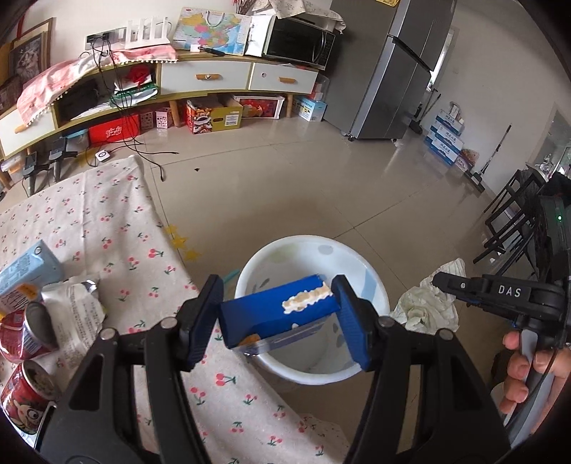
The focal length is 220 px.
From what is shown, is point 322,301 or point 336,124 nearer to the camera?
point 322,301

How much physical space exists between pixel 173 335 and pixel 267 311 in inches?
1.73

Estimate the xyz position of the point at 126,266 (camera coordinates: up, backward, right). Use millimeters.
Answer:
(-44, -193, -160)

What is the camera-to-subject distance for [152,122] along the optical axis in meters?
0.942

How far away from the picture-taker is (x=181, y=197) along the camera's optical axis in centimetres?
69.6

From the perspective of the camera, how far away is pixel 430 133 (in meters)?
2.247

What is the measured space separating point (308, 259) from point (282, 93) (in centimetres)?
128.5

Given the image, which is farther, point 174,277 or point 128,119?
point 128,119

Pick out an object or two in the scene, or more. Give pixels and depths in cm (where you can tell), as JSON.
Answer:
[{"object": "blue box", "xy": [275, 314], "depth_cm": 9.3}, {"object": "light blue carton", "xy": [25, 271]}, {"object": "fridge", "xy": [393, 71], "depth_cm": 97.9}, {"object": "low cabinet", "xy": [200, 79], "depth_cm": 84.4}, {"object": "open white bin", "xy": [371, 282], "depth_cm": 26.4}, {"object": "cherry-print cloth", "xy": [107, 221], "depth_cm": 21.6}]

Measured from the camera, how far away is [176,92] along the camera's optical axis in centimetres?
82.9

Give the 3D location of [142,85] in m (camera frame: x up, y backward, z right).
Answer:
(0.633, -0.712, -0.608)

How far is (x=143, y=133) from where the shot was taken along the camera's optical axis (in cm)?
91.9

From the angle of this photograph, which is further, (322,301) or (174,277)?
(174,277)

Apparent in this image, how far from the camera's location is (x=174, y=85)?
795 millimetres

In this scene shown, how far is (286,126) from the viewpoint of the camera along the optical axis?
4.189 ft

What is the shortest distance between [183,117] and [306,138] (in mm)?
714

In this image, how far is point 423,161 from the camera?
163.2cm

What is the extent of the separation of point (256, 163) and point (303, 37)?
0.806 meters
